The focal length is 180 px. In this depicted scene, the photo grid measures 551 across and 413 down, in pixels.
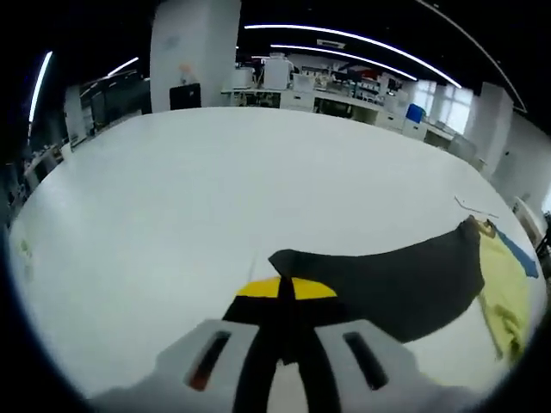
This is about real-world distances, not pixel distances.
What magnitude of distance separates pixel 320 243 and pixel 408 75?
7.656 meters

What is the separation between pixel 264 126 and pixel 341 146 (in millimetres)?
250

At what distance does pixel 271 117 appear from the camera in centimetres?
66.1

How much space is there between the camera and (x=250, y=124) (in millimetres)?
564

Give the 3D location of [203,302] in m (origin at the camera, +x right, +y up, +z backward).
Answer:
(-0.072, -0.091, -0.133)

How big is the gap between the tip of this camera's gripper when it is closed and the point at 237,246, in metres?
0.080

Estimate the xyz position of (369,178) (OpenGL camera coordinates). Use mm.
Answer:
(171, 46, -330)

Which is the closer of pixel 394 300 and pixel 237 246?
pixel 394 300

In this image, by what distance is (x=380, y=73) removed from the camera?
4.603 m

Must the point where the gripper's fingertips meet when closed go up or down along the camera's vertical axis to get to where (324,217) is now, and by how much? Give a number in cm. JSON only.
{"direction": "up", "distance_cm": 3.0}

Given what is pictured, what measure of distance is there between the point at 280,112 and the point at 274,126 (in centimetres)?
25.2

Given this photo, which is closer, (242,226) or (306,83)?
(242,226)

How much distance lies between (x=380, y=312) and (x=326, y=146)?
39.9 cm

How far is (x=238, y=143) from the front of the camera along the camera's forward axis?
418 millimetres

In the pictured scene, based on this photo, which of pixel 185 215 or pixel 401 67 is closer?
pixel 185 215

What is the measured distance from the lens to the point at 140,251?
0.161 meters

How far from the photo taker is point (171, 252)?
0.557 ft

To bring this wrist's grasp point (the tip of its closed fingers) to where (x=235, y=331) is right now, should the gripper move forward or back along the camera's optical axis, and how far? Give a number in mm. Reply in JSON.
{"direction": "back", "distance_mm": 68}

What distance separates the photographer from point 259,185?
28.2cm

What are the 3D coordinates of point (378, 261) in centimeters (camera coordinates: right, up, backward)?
(10.4, -6.6, -17.2)

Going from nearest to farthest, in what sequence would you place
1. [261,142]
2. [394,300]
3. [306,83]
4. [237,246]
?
[394,300] → [237,246] → [261,142] → [306,83]

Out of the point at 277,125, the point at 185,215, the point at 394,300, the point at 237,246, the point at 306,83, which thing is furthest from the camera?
the point at 306,83

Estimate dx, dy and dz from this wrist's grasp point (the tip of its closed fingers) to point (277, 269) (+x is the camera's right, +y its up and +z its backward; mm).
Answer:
(-3, -14, -39)

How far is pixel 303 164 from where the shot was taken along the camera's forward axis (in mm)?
348

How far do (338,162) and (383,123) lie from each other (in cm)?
209.1

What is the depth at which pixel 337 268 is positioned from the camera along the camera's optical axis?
0.166m

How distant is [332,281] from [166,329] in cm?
16.1
